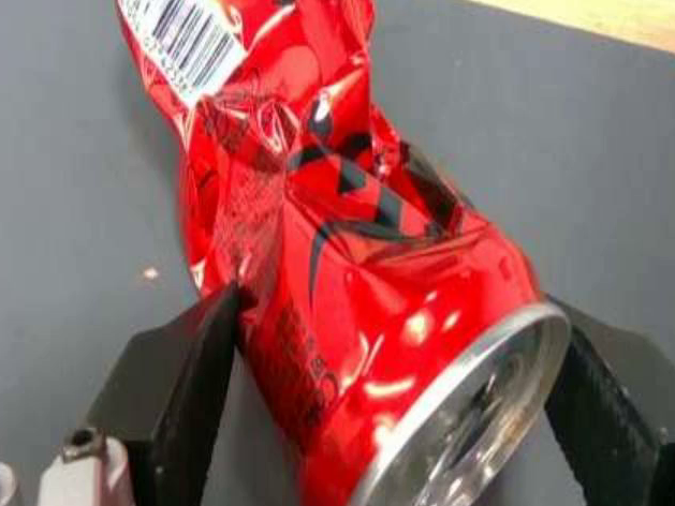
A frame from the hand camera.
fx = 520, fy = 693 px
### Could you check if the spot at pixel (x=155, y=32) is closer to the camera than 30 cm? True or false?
True

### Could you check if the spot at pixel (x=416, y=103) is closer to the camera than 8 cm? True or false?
False

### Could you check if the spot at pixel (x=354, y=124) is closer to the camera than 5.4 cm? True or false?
False

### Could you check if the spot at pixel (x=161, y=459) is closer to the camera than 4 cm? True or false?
False

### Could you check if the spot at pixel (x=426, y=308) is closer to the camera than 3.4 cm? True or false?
False

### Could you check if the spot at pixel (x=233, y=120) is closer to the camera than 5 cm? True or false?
False

